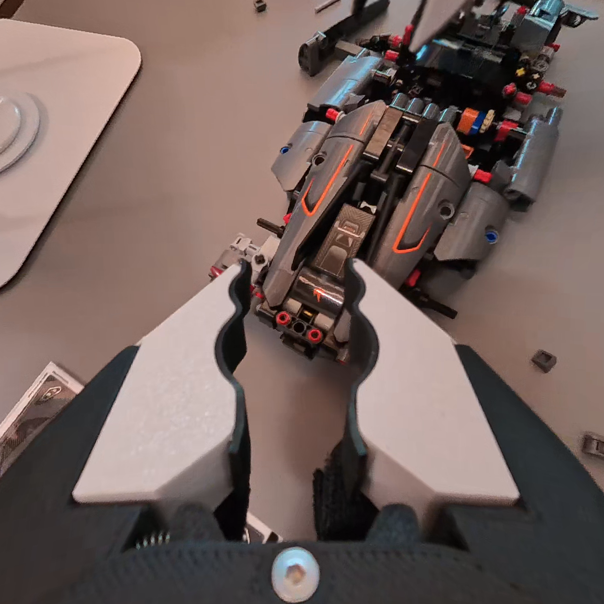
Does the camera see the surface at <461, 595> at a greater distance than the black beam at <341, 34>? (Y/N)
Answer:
N.
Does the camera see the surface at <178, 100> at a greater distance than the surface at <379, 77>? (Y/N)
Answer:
Y.
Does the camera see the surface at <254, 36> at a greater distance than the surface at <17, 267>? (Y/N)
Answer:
Y.
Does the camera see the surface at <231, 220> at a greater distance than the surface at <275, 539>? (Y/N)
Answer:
Y.
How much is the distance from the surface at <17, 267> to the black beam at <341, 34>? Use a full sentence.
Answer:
The distance separating the surface at <17, 267> and the black beam at <341, 34> is roughly 27.2 cm.
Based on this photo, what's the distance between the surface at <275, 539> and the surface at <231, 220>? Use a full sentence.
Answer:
The vector from the surface at <275, 539> to the surface at <231, 220> has a length of 17.8 cm.
